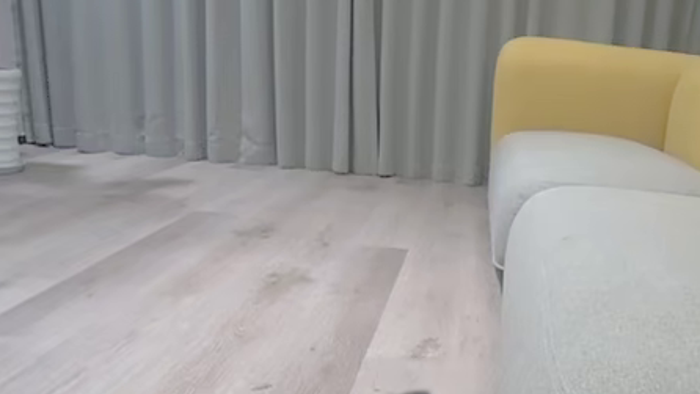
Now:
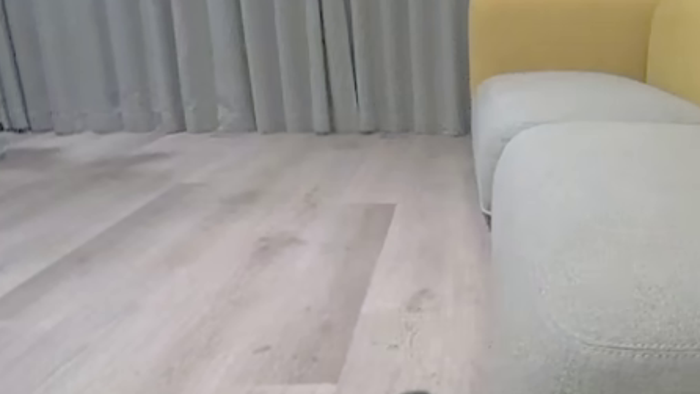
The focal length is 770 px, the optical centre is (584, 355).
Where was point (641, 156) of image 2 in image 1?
[659, 228]
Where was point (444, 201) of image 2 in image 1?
[456, 251]
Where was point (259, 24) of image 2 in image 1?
[290, 63]
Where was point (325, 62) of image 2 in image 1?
[350, 104]
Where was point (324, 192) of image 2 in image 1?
[337, 231]
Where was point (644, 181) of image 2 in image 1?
[661, 255]
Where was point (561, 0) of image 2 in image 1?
[586, 66]
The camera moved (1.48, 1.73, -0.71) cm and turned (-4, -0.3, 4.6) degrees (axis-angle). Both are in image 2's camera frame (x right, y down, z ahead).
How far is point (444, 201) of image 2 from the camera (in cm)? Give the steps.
Same point in image 1: (456, 251)
Lens distortion: small
With the camera's turn undone = (456, 251) rotated by (4, 0.3, -4.6) degrees = (449, 206)
Disparity in x = 449 − 444 = 5 px, too small to triangulate
Depth by eye ≈ 234.3 cm
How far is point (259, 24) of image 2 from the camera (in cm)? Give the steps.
Same point in image 1: (290, 63)
Lens distortion: small
With the camera's turn undone = (290, 63) rotated by (4, 0.3, -4.6) degrees = (261, 26)
Disparity in x = 261 − 259 = 2 px, too small to triangulate
Depth by eye ≈ 324.5 cm
